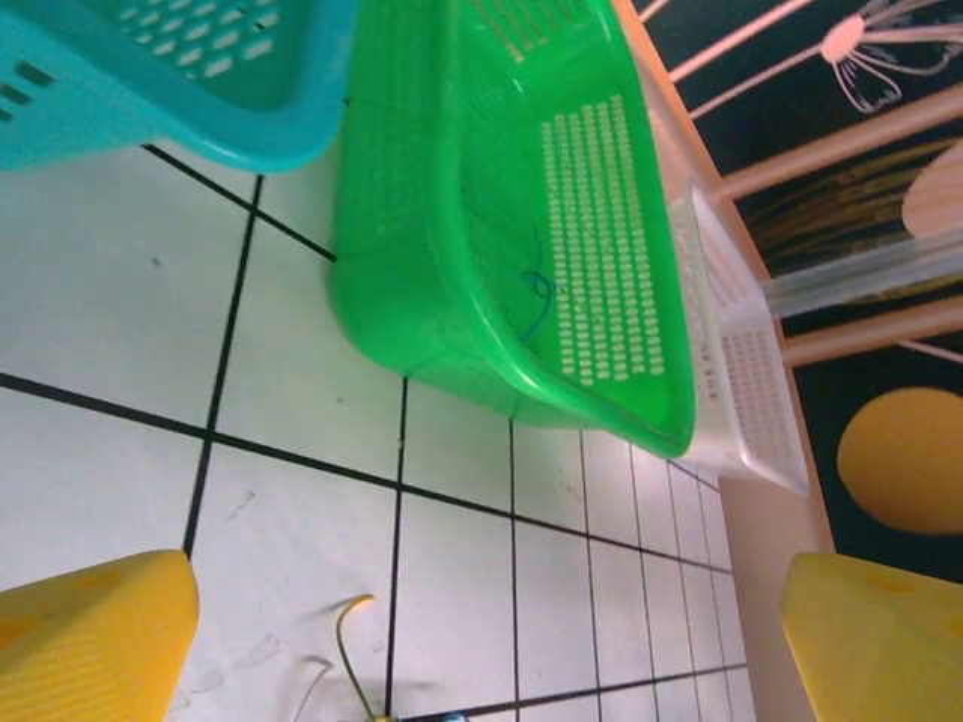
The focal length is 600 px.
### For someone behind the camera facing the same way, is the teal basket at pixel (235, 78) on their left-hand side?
Yes

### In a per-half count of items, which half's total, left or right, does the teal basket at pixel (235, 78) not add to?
Right

